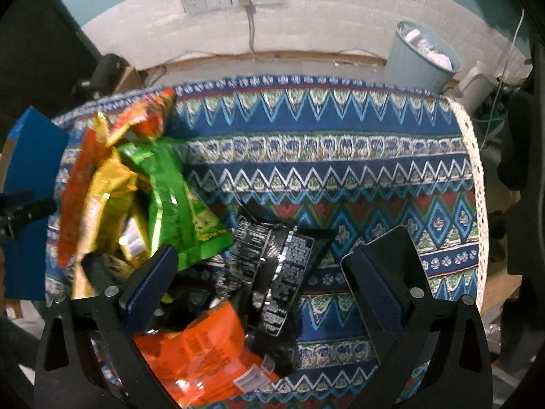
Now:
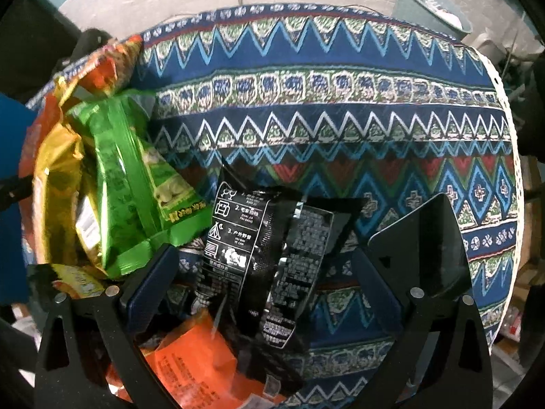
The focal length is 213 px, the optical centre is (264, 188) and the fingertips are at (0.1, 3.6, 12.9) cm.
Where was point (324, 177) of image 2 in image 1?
[310, 215]
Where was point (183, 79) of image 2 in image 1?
[210, 134]
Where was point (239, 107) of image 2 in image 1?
[252, 162]
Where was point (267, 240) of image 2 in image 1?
[269, 255]
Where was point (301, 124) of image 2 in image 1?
[296, 176]
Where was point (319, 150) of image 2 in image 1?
[308, 196]
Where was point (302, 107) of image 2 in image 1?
[297, 164]
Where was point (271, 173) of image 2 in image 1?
[273, 211]
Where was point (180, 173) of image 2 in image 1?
[209, 207]
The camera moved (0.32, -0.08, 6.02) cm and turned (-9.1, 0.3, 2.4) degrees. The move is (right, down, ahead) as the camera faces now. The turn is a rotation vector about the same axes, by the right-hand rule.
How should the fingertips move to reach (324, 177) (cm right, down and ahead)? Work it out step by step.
Same point in image 1: (310, 215)
Lens distortion: small
With the camera's turn undone = (310, 215) rotated by (9.1, -0.3, -2.4) degrees = (309, 179)
Shift in x = 309 − 324 = -15 px
Pixels from centre = 309 − 264 = 45 px
Depth = (focal length × move right − pixels from centre × move ahead) ÷ shift = (213 × 0.32 − 45 × 6.02) ÷ (-15) = (68.16 − 270.9) ÷ (-15) = -202.74 ÷ (-15) = 13.5 cm
Right of the camera = (x − centre x) × depth ÷ focal length = (324 − 264) × 13.5 ÷ 213 = 3.8 cm
Down from the camera = (y − centre y) × depth ÷ focal length = (177 − 188) × 13.5 ÷ 213 = -0.7 cm
Offset = (right, down, depth) − fingertips = (3.8, -0.7, 13.5) − (0.1, 3.6, 12.9) = (3.7, -4.3, 0.6) cm
Would the fingertips close on that exact spot? no
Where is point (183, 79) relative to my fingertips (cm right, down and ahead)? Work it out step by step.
Same point in image 1: (210, 134)
Lens distortion: too large to triangulate
Depth ≈ 14.7 cm
Right of the camera ≈ -6.5 cm
Down from the camera ≈ -8.8 cm
Offset = (right, down, depth) − fingertips = (-6.5, -8.8, 14.7) − (0.1, 3.6, 12.9) = (-6.6, -12.4, 1.8) cm
Would the fingertips close on that exact spot? no
